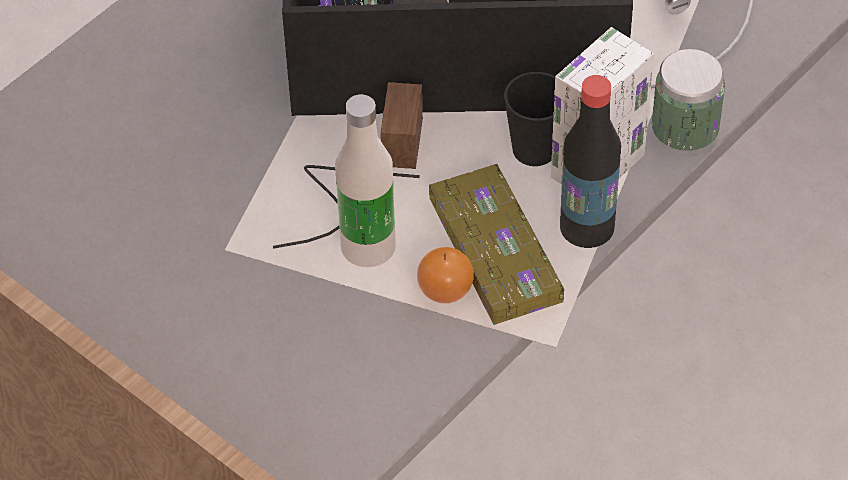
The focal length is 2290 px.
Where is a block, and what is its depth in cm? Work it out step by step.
Position in the image: (402, 123)
Edge pixels: (395, 167), (407, 84)
Span in pixels = √((407 - 395)² + (167 - 84)²) = 84 px
Real span ≈ 9.4 cm
Distance from the camera = focal length · real span / span in pixels = 2290 · 9.4 / 84 = 256.3 cm
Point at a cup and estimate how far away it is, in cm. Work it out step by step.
Position in the image: (531, 117)
Edge pixels: (529, 72), (529, 165)
Span in pixels = 165 - 72 = 93 px
Real span ≈ 10.5 cm
Distance from the camera = focal length · real span / span in pixels = 2290 · 10.5 / 93 = 258.5 cm
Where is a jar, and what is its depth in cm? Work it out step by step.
Position in the image: (688, 100)
Edge pixels: (681, 149), (694, 50)
Span in pixels = √((694 - 681)² + (149 - 50)²) = 100 px
Real span ≈ 11.2 cm
Distance from the camera = focal length · real span / span in pixels = 2290 · 11.2 / 100 = 256.5 cm
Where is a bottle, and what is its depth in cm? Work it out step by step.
Position in the image: (591, 169)
Edge pixels: (563, 159), (619, 163)
Span in pixels = √((619 - 563)² + (163 - 159)²) = 56 px
Real span ≈ 5.8 cm
Distance from the camera = focal length · real span / span in pixels = 2290 · 5.8 / 56 = 237.2 cm
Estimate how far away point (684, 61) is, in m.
2.531
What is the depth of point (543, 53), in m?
2.540
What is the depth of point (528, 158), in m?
2.553
